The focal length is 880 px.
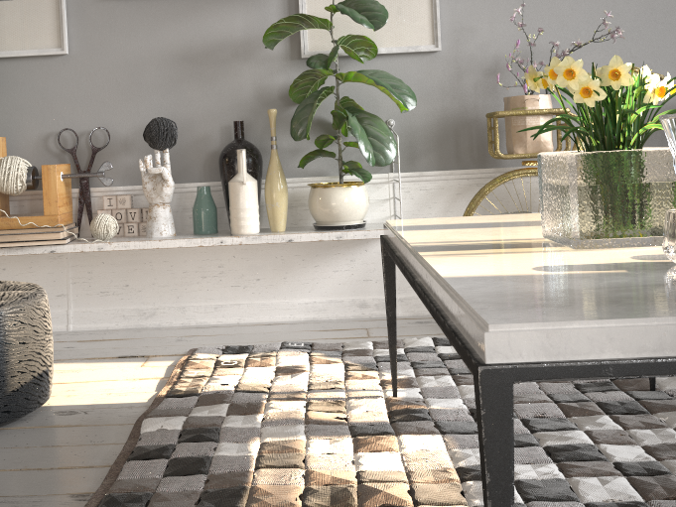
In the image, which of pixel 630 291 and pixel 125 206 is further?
pixel 125 206

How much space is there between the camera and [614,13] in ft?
11.9

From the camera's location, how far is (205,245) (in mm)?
3382

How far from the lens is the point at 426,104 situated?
3.64 metres

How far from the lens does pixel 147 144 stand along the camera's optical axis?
3.63 m

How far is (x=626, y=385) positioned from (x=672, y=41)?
176cm

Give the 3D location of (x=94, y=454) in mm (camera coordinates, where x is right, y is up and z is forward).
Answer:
(-588, -484, 2152)

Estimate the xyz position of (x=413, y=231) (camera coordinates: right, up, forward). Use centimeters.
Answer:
(17, 5, 206)

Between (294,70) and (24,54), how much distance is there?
1.13m

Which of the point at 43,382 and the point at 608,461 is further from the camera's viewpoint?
the point at 43,382

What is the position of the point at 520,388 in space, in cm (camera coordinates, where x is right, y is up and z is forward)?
(50, -37, 253)

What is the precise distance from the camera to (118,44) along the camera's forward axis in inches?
141

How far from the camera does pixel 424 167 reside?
367cm

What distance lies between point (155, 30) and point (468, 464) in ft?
7.75

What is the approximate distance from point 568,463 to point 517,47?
1998 millimetres

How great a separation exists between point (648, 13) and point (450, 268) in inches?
104

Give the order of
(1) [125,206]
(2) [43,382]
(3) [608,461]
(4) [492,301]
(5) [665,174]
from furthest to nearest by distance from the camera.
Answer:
(1) [125,206], (2) [43,382], (3) [608,461], (5) [665,174], (4) [492,301]

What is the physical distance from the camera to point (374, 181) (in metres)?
3.66

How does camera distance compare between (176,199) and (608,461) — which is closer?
(608,461)

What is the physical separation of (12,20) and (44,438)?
2.00 m

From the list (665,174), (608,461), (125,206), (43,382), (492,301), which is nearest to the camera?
(492,301)

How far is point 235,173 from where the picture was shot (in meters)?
3.46

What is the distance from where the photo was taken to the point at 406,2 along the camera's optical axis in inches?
140
